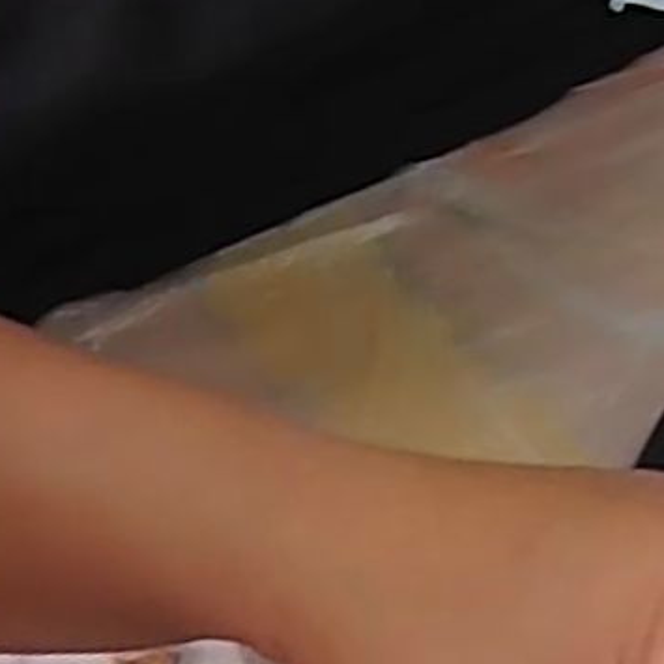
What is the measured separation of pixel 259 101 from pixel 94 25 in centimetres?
6.1

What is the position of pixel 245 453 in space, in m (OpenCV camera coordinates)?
(-0.016, 0.022, 0.229)

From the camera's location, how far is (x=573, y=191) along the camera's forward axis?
444 millimetres

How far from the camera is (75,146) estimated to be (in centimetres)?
38.5

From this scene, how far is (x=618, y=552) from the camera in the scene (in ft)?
0.65

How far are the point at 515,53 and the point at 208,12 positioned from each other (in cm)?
12.9

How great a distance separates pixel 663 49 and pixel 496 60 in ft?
0.29

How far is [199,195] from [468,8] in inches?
4.79

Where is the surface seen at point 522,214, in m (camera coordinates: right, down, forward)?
(0.073, -0.045, 0.440)

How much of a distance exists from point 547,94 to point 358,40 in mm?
110

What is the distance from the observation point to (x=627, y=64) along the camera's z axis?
0.49 m

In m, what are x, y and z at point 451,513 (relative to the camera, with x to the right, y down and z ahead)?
(0.021, 0.031, 0.208)

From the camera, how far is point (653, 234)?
422 millimetres

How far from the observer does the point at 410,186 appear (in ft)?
1.49

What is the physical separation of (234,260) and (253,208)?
0.02 meters

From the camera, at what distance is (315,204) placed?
0.45m

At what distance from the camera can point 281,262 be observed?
440 mm

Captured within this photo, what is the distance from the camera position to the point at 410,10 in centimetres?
40.9
